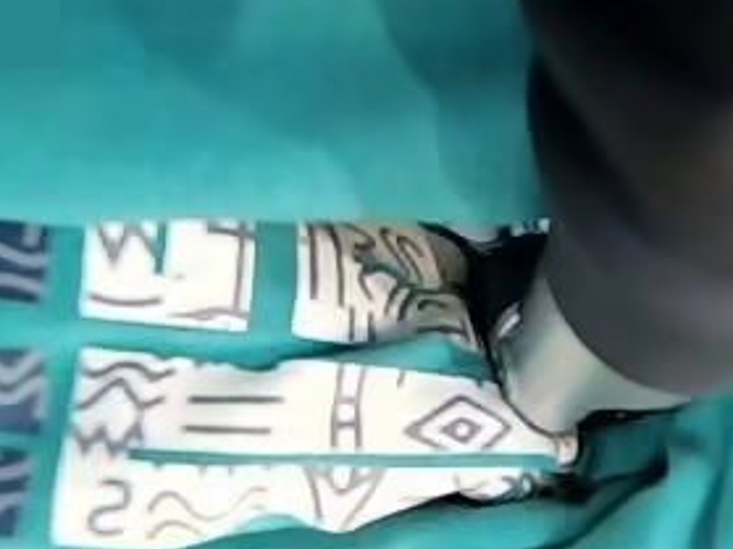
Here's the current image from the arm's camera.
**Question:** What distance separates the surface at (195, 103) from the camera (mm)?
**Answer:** 75 millimetres

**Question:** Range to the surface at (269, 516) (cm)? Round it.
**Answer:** 9 centimetres

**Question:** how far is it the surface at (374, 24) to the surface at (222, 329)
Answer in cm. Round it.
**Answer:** 3 centimetres

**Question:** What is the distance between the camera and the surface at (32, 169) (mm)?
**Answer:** 77 millimetres

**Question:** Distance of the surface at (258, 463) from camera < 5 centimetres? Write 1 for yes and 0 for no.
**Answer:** 0

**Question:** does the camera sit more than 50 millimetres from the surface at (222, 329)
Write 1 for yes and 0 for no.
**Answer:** 1

